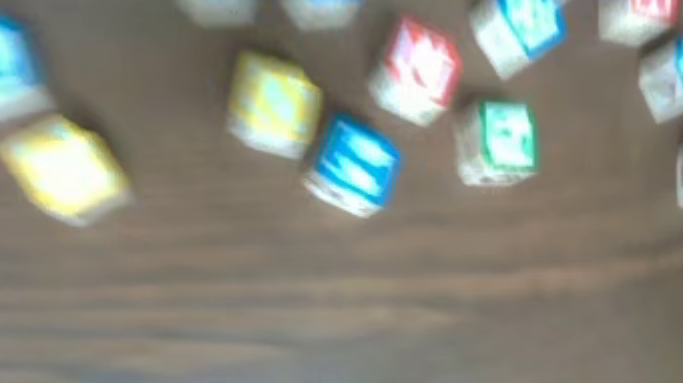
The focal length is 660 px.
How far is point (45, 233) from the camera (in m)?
0.30
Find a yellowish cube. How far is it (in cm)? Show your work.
Location: (57, 155)
Edges: (28, 193), (105, 146)
Size in the image = sqrt((105 - 28)**2 + (193 - 146)**2) = 90 px
Actual size ~ 3.8 cm
Depth = focal length * actual size / size in the image = 660 * 3.8 / 90 = 27.9 cm
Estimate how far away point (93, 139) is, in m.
0.28
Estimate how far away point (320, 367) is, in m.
0.33
